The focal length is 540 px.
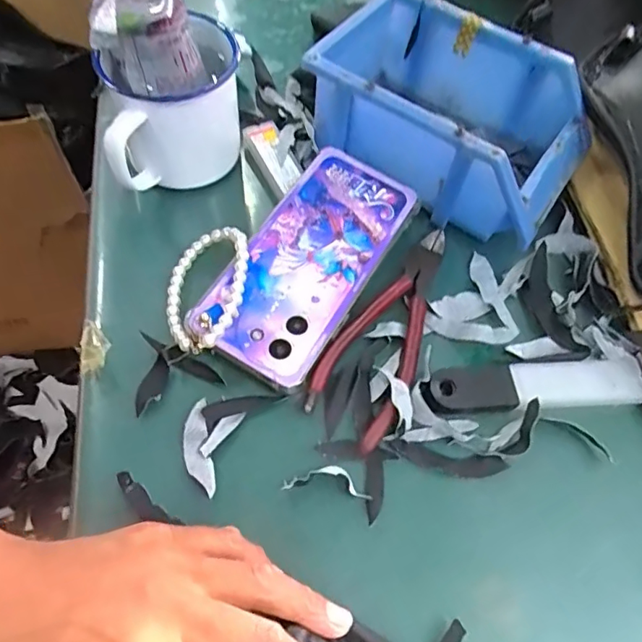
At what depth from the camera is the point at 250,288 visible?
325mm

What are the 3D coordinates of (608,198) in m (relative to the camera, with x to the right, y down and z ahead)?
(0.206, -0.088, 0.389)

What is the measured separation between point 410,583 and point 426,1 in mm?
374

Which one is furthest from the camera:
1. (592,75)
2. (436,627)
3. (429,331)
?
(592,75)

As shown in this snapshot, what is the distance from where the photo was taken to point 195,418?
296 mm

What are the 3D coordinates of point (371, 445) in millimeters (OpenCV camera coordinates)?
(27, 67, 291)

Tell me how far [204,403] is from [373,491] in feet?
0.339

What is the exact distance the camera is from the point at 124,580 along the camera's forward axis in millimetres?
198

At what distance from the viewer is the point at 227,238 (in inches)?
13.81

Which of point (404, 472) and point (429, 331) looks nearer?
point (404, 472)

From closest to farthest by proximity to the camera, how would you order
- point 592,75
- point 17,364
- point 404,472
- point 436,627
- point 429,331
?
point 436,627
point 404,472
point 429,331
point 592,75
point 17,364

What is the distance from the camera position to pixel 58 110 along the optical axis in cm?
73.7

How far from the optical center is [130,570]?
20.4 cm

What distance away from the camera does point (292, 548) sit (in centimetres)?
27.1

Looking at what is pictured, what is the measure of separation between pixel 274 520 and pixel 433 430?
10.0 cm

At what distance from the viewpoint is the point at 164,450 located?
11.32 inches

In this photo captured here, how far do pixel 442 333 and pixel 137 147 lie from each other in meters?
0.231

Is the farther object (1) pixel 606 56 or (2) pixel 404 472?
(1) pixel 606 56

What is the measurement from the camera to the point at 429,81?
0.422m

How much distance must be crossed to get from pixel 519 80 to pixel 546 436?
0.817ft

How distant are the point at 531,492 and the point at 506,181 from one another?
0.179m

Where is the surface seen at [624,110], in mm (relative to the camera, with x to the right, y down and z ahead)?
(207, -144, 371)

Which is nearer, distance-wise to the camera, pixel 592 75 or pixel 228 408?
pixel 228 408
